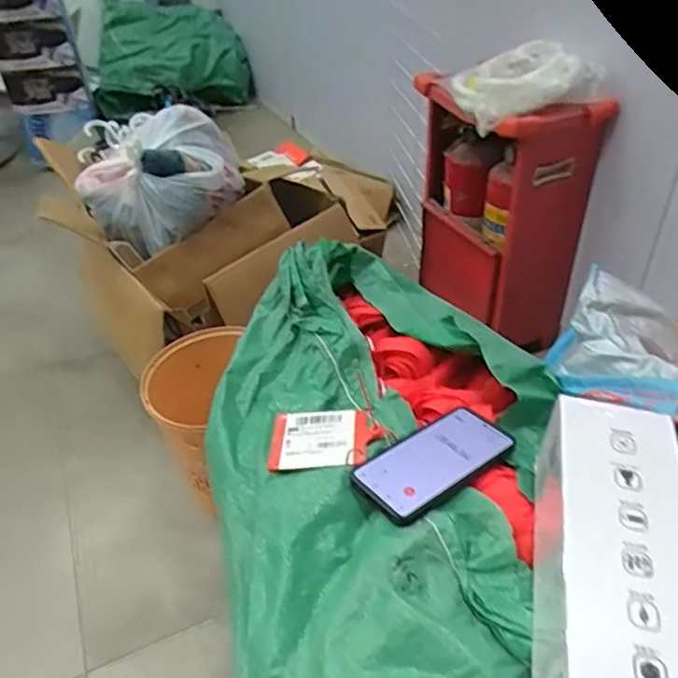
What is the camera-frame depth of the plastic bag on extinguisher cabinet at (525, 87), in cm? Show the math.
Edge pixels: (459, 108), (594, 64)
True span across the view ≈ 25.1 cm
Apparent span = √((594 − 459)² + (108 − 64)²) = 142 px
Focal length ≈ 590 px
Distance from the camera = focal length × true span ÷ apparent span = 590 × 25.1 ÷ 142 = 104.3 cm
